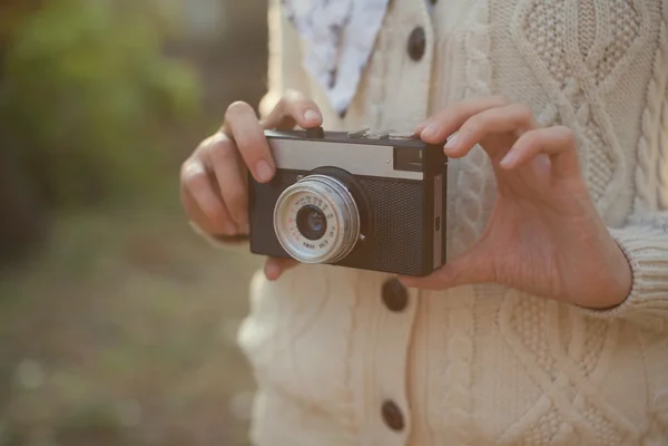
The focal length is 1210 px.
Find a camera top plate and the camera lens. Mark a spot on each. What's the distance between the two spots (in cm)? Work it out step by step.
Camera top plate: at (354, 136), depth ~ 66.7 cm
Camera lens: at (317, 220), depth ~ 67.2 cm
Offset across the image ~ 5.0 cm
Depth offset = 67.2 - 66.7 = 0.5 cm
Distance = sqrt(offset across the image**2 + depth offset**2) = sqrt(5.0**2 + 0.5**2) = 5.0 cm
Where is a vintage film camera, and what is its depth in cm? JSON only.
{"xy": [353, 201], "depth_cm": 66.0}
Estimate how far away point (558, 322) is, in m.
0.684
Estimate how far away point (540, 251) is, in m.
0.653
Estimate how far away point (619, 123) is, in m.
0.674
